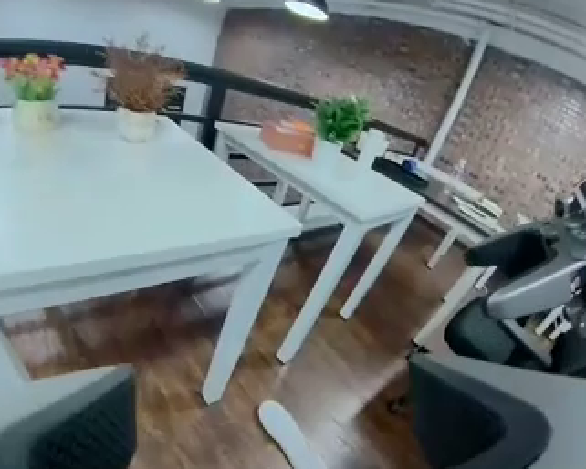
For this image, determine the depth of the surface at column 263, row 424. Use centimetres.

88.9 centimetres

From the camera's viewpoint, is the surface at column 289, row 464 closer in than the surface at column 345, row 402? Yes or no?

Yes

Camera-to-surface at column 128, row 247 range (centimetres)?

33.2 centimetres

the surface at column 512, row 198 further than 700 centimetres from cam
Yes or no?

No

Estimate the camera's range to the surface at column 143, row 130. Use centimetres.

65.3 centimetres

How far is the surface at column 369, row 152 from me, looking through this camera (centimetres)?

102.6 centimetres

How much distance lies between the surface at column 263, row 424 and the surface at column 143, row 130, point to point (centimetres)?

104.9 centimetres

